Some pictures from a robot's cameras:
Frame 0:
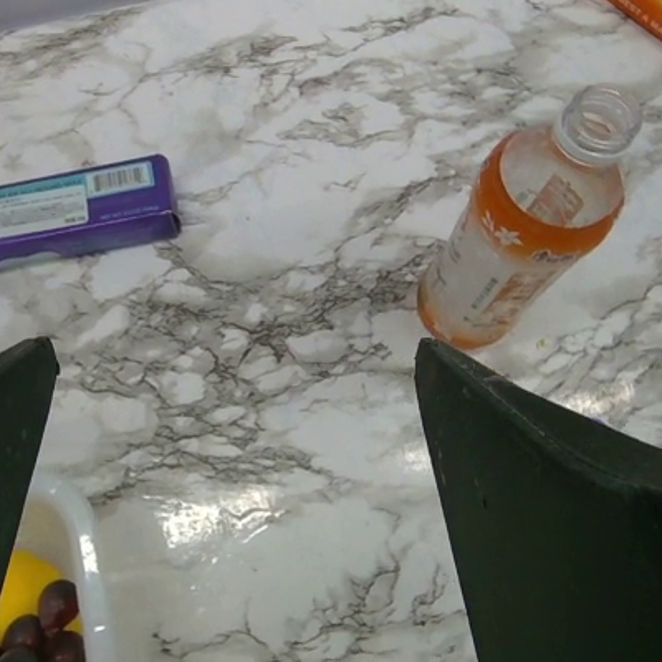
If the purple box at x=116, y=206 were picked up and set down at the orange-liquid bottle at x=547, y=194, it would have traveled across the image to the right.
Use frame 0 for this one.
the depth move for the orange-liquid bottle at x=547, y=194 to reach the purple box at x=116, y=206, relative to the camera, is farther
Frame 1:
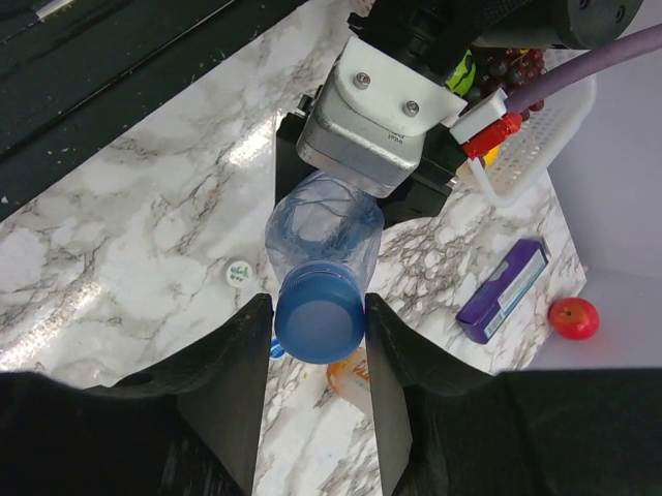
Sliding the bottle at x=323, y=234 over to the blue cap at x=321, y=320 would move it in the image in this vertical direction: down.
